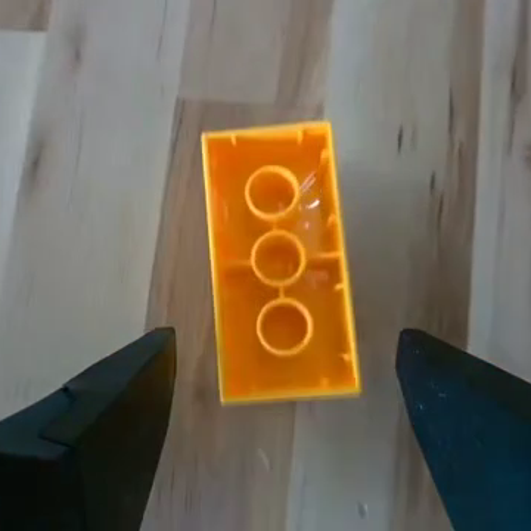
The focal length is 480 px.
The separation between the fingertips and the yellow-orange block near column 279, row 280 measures 0.7 in.
